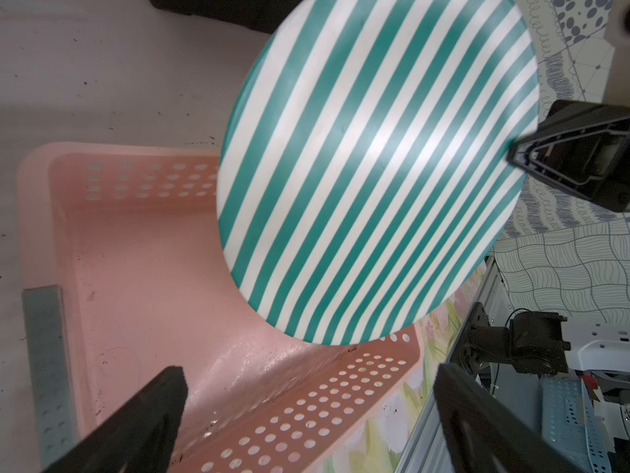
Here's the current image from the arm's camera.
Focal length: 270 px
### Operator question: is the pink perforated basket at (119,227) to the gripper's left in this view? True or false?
True

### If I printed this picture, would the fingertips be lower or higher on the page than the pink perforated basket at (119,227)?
Lower

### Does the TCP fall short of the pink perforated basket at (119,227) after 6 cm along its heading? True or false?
True

